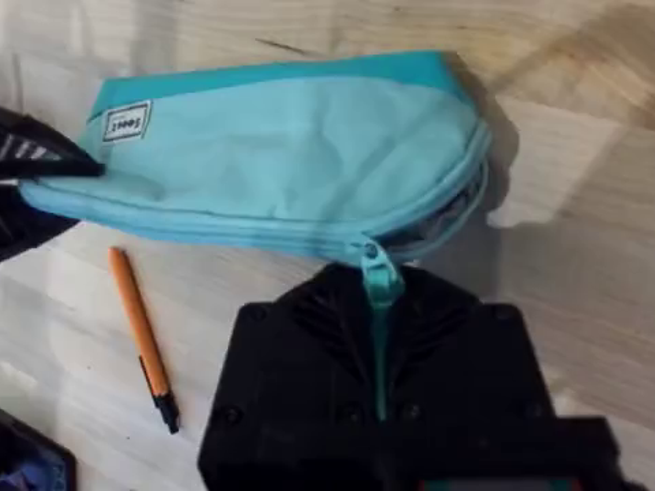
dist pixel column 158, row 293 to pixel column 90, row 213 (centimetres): 14.1
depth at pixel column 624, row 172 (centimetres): 20.9
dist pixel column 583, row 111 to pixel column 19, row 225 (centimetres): 27.1
